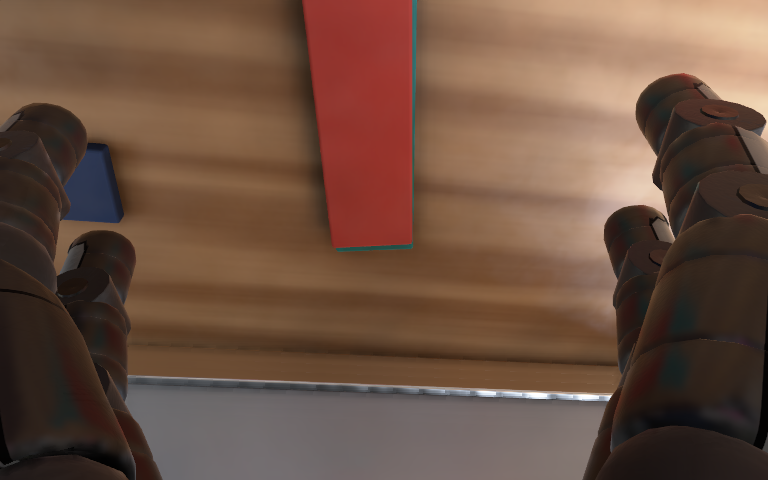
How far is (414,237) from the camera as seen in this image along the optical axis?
0.338m

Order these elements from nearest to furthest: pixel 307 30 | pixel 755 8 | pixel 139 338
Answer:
1. pixel 307 30
2. pixel 755 8
3. pixel 139 338

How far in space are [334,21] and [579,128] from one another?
0.500ft

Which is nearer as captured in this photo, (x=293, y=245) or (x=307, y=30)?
(x=307, y=30)

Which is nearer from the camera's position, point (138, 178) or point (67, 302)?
point (67, 302)

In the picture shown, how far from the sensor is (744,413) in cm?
4.6

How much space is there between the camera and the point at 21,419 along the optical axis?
47 millimetres

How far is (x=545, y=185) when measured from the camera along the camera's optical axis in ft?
1.042

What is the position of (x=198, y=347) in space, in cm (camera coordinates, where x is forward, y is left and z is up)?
(39.5, 14.3, -8.3)

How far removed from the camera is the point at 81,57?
0.856 ft

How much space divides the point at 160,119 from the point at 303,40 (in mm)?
92

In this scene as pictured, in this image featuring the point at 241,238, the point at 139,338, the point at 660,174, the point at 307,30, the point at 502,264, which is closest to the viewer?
the point at 660,174

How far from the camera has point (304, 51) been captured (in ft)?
0.864

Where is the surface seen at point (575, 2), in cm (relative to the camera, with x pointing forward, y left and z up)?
(25.4, -9.5, 11.8)

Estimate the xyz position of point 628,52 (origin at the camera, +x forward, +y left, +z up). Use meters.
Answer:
(0.270, -0.129, 0.099)

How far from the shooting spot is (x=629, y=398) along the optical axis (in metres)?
0.054

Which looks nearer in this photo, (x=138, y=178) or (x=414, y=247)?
(x=138, y=178)

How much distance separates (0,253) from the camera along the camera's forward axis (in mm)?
73

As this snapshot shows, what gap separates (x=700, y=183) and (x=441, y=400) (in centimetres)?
33.6

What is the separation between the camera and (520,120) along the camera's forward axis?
29.1cm

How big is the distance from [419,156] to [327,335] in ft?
0.541

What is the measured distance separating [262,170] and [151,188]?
0.069 m

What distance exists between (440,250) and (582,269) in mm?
104
